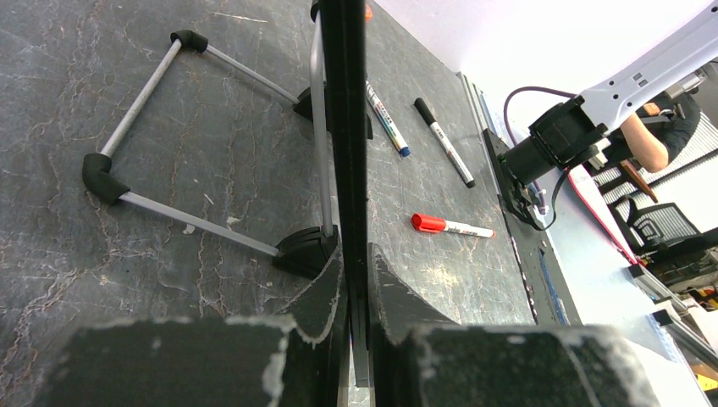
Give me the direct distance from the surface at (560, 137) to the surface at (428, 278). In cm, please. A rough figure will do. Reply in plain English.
My estimate is 34 cm.
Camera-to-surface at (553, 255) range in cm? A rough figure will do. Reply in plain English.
About 54 cm.
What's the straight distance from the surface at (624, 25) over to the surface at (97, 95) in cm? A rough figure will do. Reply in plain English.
It comes to 91 cm.
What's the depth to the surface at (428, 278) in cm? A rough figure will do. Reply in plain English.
30 cm or so.
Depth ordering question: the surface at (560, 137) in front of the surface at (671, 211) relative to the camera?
Yes.
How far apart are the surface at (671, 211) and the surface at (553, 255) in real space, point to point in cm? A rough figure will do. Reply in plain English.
About 396 cm.
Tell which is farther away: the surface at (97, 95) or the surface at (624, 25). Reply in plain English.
I think the surface at (624, 25).
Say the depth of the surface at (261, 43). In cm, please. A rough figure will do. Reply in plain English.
Somewhere near 33 cm.
